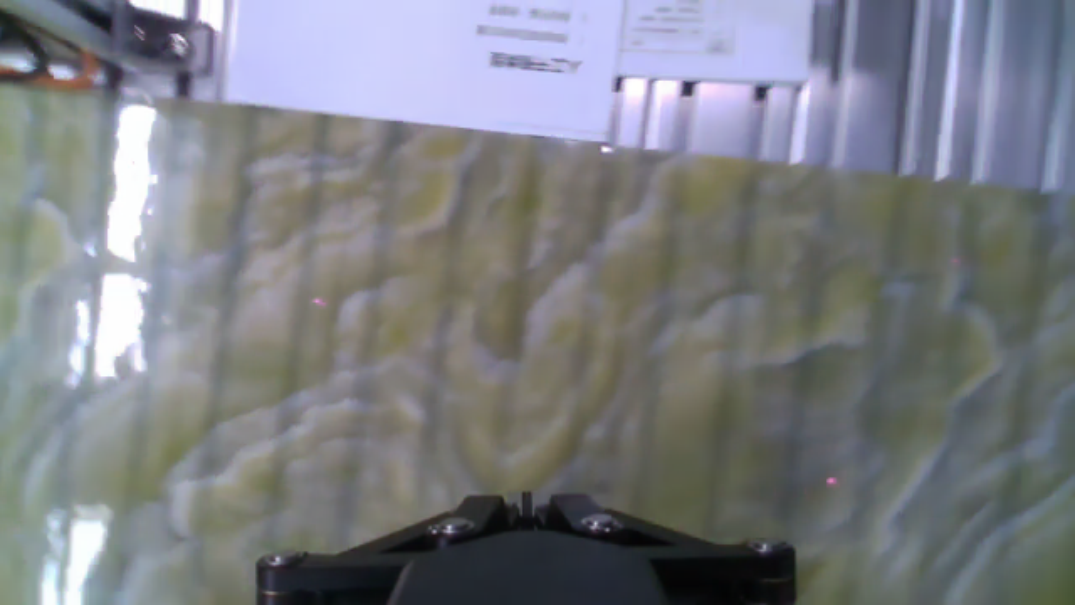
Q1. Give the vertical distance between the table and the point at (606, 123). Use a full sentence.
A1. Relative to the table, the height of the point at (606, 123) is 0.0 cm.

